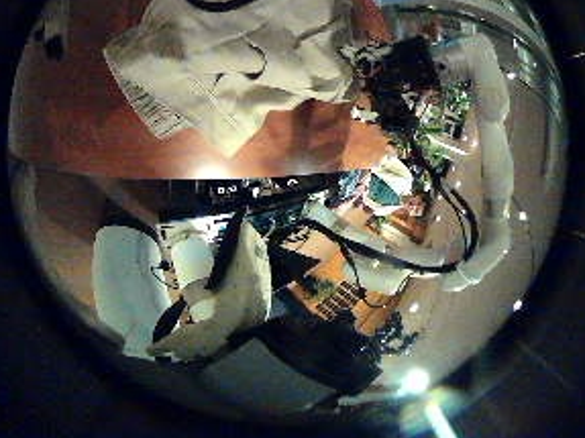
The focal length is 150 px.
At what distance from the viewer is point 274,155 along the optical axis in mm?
281

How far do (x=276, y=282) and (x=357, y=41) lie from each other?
28.26 inches

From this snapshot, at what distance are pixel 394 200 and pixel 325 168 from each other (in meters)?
1.14

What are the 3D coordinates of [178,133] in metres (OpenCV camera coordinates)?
(-0.153, -0.095, 0.149)

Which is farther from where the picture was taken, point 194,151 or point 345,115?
point 345,115

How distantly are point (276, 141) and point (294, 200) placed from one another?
28.3 centimetres

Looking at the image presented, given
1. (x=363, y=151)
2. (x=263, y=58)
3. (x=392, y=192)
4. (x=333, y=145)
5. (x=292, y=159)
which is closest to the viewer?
(x=263, y=58)

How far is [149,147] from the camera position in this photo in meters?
0.14

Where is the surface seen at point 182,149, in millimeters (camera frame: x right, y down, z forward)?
(-153, -80, 168)

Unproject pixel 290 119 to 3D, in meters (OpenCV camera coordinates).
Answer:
(-0.003, -0.182, 0.245)

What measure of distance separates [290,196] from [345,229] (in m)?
0.22

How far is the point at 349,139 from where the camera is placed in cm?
43.8

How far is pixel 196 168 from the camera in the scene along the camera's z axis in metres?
0.20

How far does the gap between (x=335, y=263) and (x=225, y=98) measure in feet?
18.66

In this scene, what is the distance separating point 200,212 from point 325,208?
42.8cm

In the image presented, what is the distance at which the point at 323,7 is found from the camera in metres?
0.09

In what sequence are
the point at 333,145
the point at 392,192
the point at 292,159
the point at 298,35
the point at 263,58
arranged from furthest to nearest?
1. the point at 392,192
2. the point at 333,145
3. the point at 292,159
4. the point at 298,35
5. the point at 263,58

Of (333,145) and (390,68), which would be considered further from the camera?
(333,145)

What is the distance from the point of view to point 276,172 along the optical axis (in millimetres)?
315

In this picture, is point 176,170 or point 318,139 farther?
point 318,139

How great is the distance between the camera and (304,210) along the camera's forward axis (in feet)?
1.98

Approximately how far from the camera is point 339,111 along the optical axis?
0.32 meters

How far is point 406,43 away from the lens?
9.4cm
